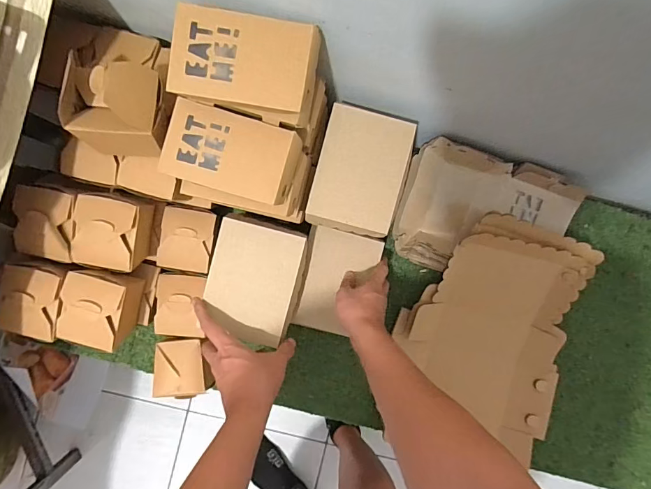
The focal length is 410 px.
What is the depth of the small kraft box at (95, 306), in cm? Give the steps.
Endpoints: (59, 296), (139, 313)
Physical size: about 12.0 cm
Size in pixels = sqrt((139 - 59)^2 + (313 - 296)^2) = 82 px
Depth = focal length * physical size / size in pixels = 410 * 12.0 / 82 = 60.0 cm
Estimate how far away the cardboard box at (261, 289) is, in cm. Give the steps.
Endpoints: (270, 223), (240, 340)
Physical size: about 18.4 cm
Size in pixels = sqrt((270 - 240)^2 + (340 - 223)^2) = 121 px
Depth = focal length * physical size / size in pixels = 410 * 18.4 / 121 = 62.3 cm
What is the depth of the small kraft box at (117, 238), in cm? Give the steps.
Endpoints: (71, 232), (151, 232)
Physical size: about 11.6 cm
Size in pixels = 151 - 71 = 80 px
Depth = focal length * physical size / size in pixels = 410 * 11.6 / 80 = 59.5 cm
